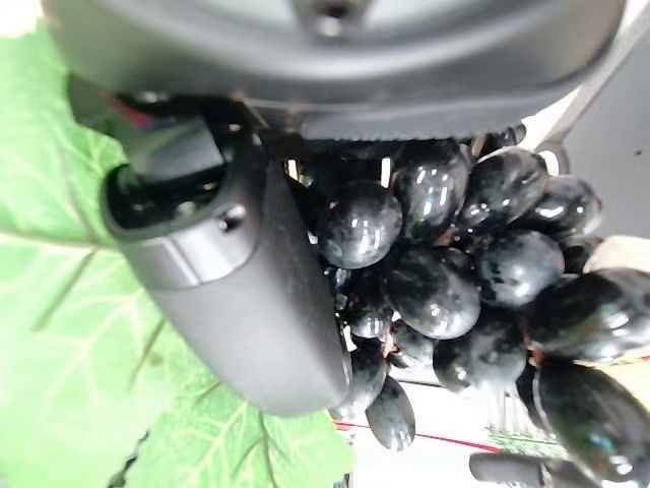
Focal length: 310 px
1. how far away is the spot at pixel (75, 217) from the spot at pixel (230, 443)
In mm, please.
Roughly 92 millimetres.
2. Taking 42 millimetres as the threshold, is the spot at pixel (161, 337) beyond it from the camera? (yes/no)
Yes.
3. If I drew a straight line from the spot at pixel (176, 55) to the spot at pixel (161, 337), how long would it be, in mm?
Roughly 87 millimetres.
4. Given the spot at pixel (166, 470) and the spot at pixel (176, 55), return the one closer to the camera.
The spot at pixel (176, 55).
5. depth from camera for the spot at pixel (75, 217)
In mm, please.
Roughly 88 millimetres.
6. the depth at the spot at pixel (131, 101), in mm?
Roughly 51 millimetres.
